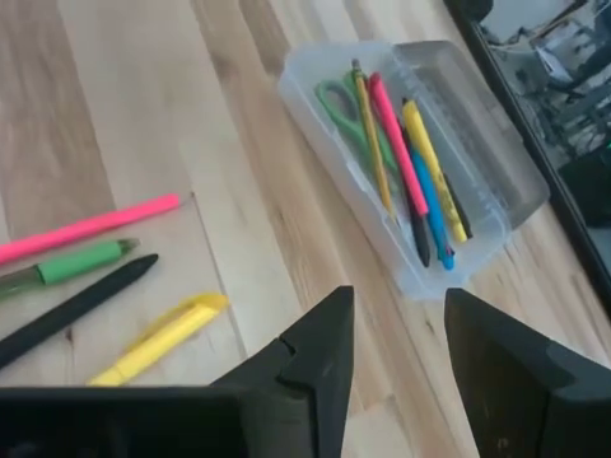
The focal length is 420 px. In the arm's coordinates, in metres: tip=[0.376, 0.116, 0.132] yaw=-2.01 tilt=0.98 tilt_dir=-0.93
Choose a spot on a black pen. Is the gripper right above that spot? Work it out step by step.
Black pen: pixel (35, 332)
Where the gripper would land: (219, 371)
Gap right in the image ≈ -0.083 m
Gap up in the image ≈ 0.007 m
Image right, in the arm's axes = (cos(yaw), sin(yaw)) = (cos(-2.01), sin(-2.01)) = (-0.425, -0.905)
Image up, in the arm's axes = (-sin(yaw), cos(yaw)) = (0.905, -0.425)
Move = gap right × image right + gap up × image up = -0.083 × (-0.425, -0.905) + 0.007 × (0.905, -0.425) = (0.042, 0.072) m
New position = tip + move = (0.376, 0.116) + (0.042, 0.072) = (0.418, 0.188) m
Distance to move = √(0.042² + 0.072²) = 0.083 m
Lined up (within 0.02 m)? 0.083 ≥ 0.02, so no
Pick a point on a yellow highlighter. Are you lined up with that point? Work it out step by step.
Yellow highlighter: pixel (196, 312)
Where the gripper would land: (219, 371)
Gap right in the image ≈ -0.019 m
Gap up in the image ≈ 0.027 m
Image right, in the arm's axes = (cos(yaw), sin(yaw)) = (cos(-2.01), sin(-2.01)) = (-0.425, -0.905)
Image up, in the arm's axes = (-sin(yaw), cos(yaw)) = (0.905, -0.425)
Move = gap right × image right + gap up × image up = -0.019 × (-0.425, -0.905) + 0.027 × (0.905, -0.425) = (0.033, 0.006) m
New position = tip + move = (0.376, 0.116) + (0.033, 0.006) = (0.409, 0.122) m
Distance to move = √(0.033² + 0.006²) = 0.034 m
Lined up (within 0.02 m)? 0.034 ≥ 0.02, so no
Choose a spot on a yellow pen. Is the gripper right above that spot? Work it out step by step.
Yellow pen: pixel (416, 131)
Where the gripper would land: (219, 371)
Gap right in the image ≈ 0.136 m
Gap up in the image ≈ 0.215 m
Image right, in the arm's axes = (cos(yaw), sin(yaw)) = (cos(-2.01), sin(-2.01)) = (-0.425, -0.905)
Image up, in the arm's axes = (-sin(yaw), cos(yaw)) = (0.905, -0.425)
Move = gap right × image right + gap up × image up = 0.136 × (-0.425, -0.905) + 0.215 × (0.905, -0.425) = (0.137, -0.214) m
New position = tip + move = (0.376, 0.116) + (0.137, -0.214) = (0.513, -0.098) m
Distance to move = √(0.137² + (-0.214)²) = 0.254 m
Lined up (within 0.02 m)? 0.254 ≥ 0.02, so no
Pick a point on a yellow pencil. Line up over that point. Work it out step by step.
Yellow pencil: pixel (368, 121)
Where the gripper would land: (219, 371)
Gap right in the image ≈ 0.088 m
Gap up in the image ≈ 0.208 m
Image right, in the arm's axes = (cos(yaw), sin(yaw)) = (cos(-2.01), sin(-2.01)) = (-0.425, -0.905)
Image up, in the arm's axes = (-sin(yaw), cos(yaw)) = (0.905, -0.425)
Move = gap right × image right + gap up × image up = 0.088 × (-0.425, -0.905) + 0.208 × (0.905, -0.425) = (0.151, -0.168) m
New position = tip + move = (0.376, 0.116) + (0.151, -0.168) = (0.527, -0.052) m
Distance to move = √(0.151² + (-0.168)²) = 0.226 m
Lined up before the move (within 0.02 m)? 0.226 ≥ 0.02, so no
